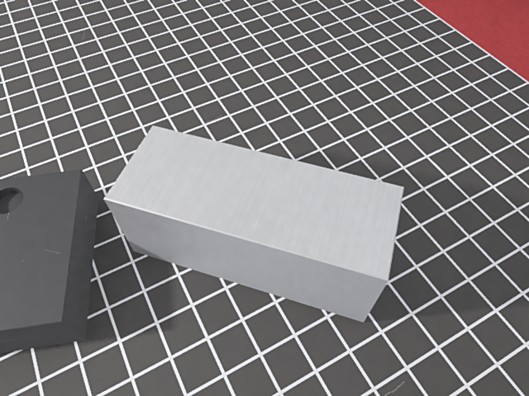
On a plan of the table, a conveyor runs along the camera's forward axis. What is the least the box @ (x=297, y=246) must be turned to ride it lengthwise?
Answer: Roughly 71 degrees
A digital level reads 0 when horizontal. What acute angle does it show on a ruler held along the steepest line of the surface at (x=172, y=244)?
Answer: Roughly 90 degrees
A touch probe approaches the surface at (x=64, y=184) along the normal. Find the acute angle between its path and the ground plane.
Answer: Roughly 90 degrees
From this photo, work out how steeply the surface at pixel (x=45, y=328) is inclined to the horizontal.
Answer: Roughly 89 degrees
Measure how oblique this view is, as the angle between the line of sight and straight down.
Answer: Roughly 35 degrees
